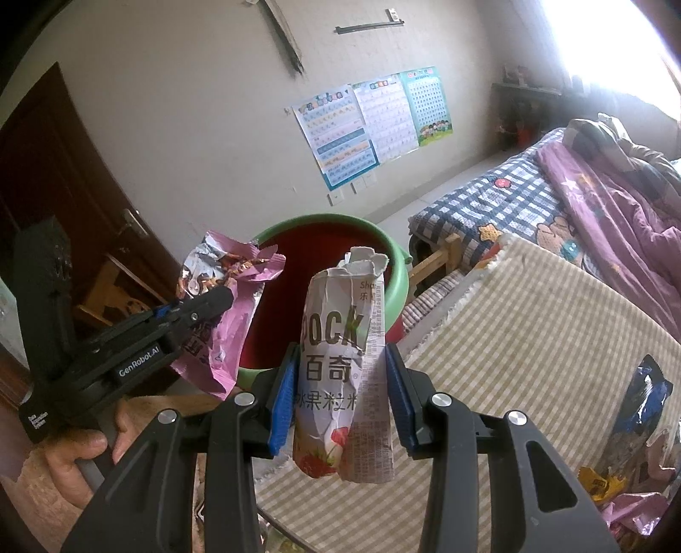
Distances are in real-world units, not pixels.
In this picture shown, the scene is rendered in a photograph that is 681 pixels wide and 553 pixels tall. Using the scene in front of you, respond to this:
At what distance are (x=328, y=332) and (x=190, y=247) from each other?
4.927ft

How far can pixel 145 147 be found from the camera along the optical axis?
0.887 m

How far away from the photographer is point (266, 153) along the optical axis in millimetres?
1247

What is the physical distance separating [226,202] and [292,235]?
3.738 feet

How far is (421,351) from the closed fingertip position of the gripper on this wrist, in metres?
0.140

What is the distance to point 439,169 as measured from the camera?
6.097 feet

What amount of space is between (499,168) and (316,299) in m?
1.291

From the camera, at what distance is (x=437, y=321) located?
0.849 ft

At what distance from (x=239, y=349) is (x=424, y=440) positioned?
177 mm

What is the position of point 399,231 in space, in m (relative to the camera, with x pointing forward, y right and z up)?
(1.697, 0.384, 0.373)

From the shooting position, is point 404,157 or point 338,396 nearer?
point 338,396

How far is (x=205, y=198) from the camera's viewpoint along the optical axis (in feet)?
3.978

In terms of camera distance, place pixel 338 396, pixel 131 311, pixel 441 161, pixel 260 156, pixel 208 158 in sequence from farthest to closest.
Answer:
pixel 441 161
pixel 260 156
pixel 208 158
pixel 131 311
pixel 338 396

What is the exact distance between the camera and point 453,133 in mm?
1721

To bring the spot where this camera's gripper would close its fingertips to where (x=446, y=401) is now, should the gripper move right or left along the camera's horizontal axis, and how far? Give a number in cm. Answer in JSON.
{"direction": "right", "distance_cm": 3.2}

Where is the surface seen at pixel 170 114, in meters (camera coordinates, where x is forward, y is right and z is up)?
(0.865, -0.837, 0.848)

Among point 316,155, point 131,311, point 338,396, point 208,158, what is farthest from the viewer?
point 316,155

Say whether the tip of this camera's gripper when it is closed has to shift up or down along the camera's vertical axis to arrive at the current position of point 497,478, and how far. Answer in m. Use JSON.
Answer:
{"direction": "down", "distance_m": 0.020}

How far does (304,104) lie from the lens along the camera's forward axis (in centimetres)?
117.8

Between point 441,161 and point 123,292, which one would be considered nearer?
point 123,292

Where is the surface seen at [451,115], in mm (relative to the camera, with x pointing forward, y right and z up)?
(1621, 878, 1371)

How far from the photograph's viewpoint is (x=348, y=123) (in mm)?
1355

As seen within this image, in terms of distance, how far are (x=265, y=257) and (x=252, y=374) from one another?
0.103 meters

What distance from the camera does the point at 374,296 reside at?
10.9 cm

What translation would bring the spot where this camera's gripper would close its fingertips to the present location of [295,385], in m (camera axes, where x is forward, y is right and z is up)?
(-0.028, -0.020, -0.004)

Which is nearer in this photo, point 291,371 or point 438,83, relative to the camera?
point 291,371

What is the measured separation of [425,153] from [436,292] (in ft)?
4.727
